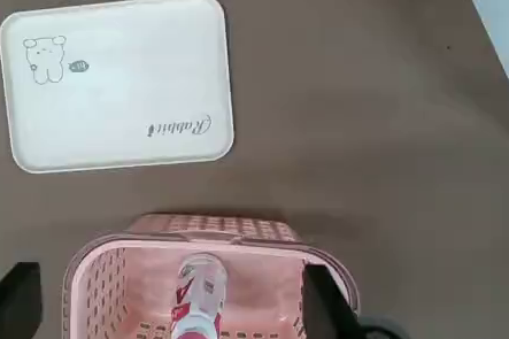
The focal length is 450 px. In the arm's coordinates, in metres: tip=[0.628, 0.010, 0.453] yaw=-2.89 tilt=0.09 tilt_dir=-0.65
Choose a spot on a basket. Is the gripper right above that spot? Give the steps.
Basket: at (105, 325)
Where the gripper would land: (216, 144)
Gap right in the image ≈ -0.134 m
Gap up in the image ≈ -0.214 m
Image right, in the arm's axes = (cos(yaw), sin(yaw)) = (cos(-2.89), sin(-2.89)) = (-0.969, -0.249)
Image up, in the arm's axes = (-sin(yaw), cos(yaw)) = (0.249, -0.969)
Move = gap right × image right + gap up × image up = -0.134 × (-0.969, -0.249) + (-0.214) × (0.249, -0.969) = (0.077, 0.241) m
Target = tip + move = (0.628, 0.010) + (0.077, 0.241) = (0.705, 0.251) m
Distance to move = √(0.077² + 0.241²) = 0.253 m
Lined up (within 0.02 m)? 0.253 ≥ 0.02, so no
